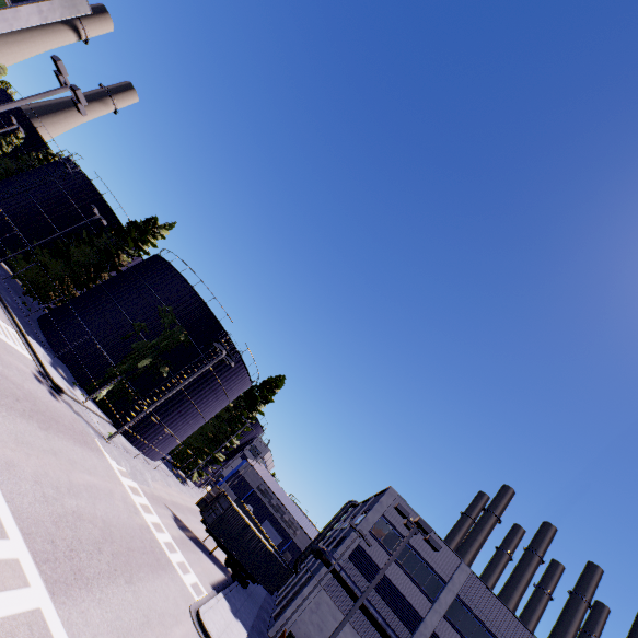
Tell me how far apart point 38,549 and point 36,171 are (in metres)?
46.3

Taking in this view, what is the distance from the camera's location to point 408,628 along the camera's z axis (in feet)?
91.3

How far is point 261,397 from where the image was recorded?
48.9 m

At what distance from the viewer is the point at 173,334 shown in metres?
31.2

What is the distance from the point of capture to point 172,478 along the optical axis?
36.9 metres

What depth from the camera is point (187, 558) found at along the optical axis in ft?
73.4

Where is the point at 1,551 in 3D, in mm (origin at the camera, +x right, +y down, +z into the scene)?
(-8046, 5858, 8617)

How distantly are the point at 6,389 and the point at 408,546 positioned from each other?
3165cm

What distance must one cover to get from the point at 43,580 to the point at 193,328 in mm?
24015

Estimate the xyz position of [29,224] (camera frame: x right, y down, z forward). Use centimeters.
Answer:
(-3155, -1023, 3719)

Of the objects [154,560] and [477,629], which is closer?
[154,560]

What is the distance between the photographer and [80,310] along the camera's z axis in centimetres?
3094

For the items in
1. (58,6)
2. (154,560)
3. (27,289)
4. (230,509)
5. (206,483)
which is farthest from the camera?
(206,483)

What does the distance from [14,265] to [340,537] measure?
42215 mm

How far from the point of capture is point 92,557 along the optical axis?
40.1 feet

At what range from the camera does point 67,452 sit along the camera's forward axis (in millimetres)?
16730

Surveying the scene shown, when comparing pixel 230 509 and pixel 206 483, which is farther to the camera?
pixel 206 483

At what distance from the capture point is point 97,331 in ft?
97.2

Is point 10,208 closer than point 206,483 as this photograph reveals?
Yes

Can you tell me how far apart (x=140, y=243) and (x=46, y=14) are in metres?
20.6

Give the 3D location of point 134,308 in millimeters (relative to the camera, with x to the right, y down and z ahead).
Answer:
(-16745, -1005, 31102)

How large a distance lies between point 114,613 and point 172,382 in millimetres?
21519

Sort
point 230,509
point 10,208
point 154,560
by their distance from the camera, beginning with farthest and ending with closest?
point 10,208
point 230,509
point 154,560
